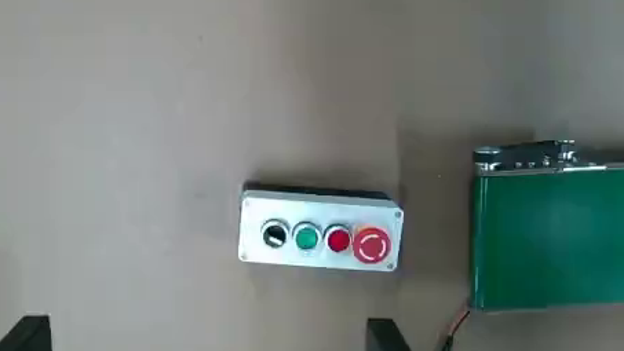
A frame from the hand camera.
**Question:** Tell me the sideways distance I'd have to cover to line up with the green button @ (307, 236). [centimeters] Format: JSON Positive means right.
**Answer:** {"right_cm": 7.1}

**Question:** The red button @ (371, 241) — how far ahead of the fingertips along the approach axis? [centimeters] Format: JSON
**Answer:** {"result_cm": 38.4}

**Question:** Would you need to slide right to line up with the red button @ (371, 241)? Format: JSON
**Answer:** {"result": true}

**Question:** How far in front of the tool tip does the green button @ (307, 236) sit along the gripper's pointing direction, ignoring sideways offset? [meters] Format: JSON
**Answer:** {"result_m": 0.391}

